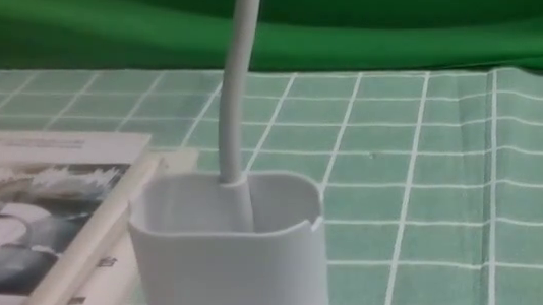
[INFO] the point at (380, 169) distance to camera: 52.8 centimetres
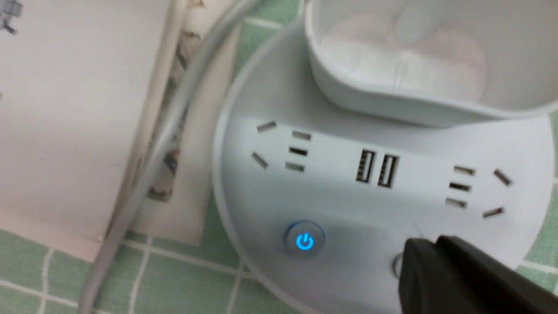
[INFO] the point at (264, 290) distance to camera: 19.0 centimetres
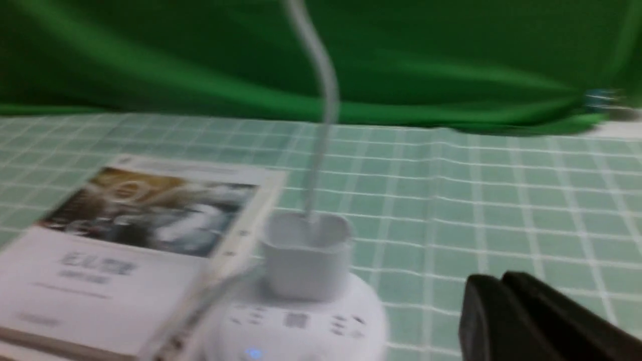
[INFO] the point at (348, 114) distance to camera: 66.2 centimetres
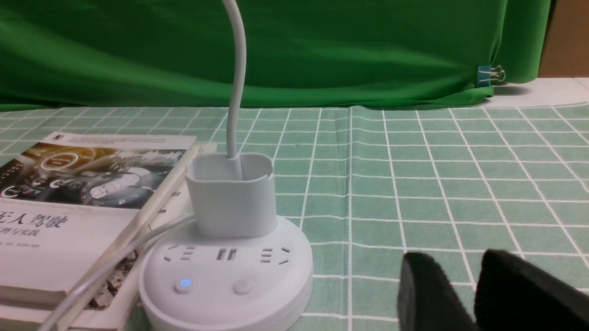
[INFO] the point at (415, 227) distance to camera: 39.7 centimetres
